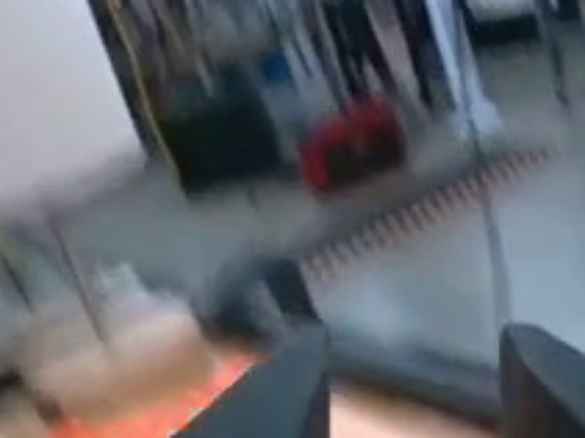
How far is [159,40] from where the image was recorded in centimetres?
511.2

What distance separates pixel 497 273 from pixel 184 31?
2731mm

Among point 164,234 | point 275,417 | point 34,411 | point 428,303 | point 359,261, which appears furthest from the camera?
point 164,234

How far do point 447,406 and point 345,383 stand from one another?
4.17 inches

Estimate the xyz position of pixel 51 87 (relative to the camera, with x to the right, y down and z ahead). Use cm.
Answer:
(-16.3, -8.9, 61.8)

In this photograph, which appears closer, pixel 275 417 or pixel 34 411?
pixel 275 417

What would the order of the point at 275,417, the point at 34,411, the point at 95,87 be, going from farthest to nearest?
the point at 34,411 → the point at 95,87 → the point at 275,417

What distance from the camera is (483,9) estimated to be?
4.501m

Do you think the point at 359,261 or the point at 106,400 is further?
the point at 359,261

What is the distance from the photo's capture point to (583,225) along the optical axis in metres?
3.126

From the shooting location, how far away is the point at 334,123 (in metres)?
4.570

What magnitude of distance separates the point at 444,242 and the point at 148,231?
7.031 ft

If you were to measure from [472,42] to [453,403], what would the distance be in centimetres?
426.5

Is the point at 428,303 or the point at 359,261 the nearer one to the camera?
the point at 428,303

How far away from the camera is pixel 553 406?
8.4 cm

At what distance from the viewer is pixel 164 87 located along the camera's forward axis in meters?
5.220

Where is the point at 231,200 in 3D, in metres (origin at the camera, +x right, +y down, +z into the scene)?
(-0.332, -0.101, 5.065)

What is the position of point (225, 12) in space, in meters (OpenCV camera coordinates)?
(-0.356, -1.127, 4.929)

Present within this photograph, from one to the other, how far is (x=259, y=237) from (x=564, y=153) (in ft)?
4.746

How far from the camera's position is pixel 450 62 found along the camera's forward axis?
465.1 cm

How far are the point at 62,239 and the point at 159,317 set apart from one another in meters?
0.113

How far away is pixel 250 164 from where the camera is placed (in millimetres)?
5293

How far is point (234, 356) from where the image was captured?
71.3 centimetres
